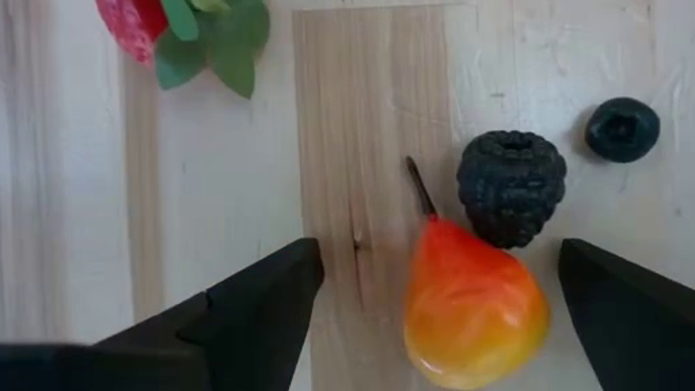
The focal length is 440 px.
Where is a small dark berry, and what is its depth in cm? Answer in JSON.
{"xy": [622, 132], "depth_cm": 9.9}
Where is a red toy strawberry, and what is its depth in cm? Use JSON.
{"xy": [130, 7], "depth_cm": 8.5}
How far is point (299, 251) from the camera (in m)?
0.096
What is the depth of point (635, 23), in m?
0.104
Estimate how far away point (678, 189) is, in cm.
10.6
